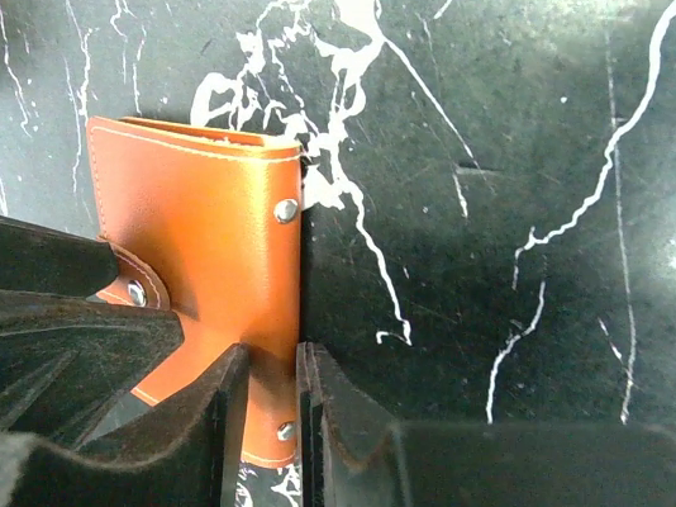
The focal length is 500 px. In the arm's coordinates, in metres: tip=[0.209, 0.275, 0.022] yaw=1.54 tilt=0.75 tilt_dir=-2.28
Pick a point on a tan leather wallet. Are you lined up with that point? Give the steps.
Tan leather wallet: at (190, 195)
Going straight down, the gripper lands at: (272, 351)
Offset right in the picture: about -0.021 m
Offset up in the picture: about 0.045 m
Picture right, in the arm's axes = (cos(yaw), sin(yaw)) = (cos(1.54), sin(1.54)) = (0.031, 1.000)
Picture up, in the arm's axes = (-sin(yaw), cos(yaw)) = (-1.000, 0.031)
Move = offset right * picture right + offset up * picture up = -0.021 * (0.031, 1.000) + 0.045 * (-1.000, 0.031) = (-0.046, -0.020) m
New position = tip + move = (0.209, 0.275) + (-0.046, -0.020) = (0.163, 0.255) m
Length of the move = sqrt((-0.046)^2 + (-0.020)^2) = 0.050 m
Lined up (within 0.02 m)? 0.050 >= 0.02, so no
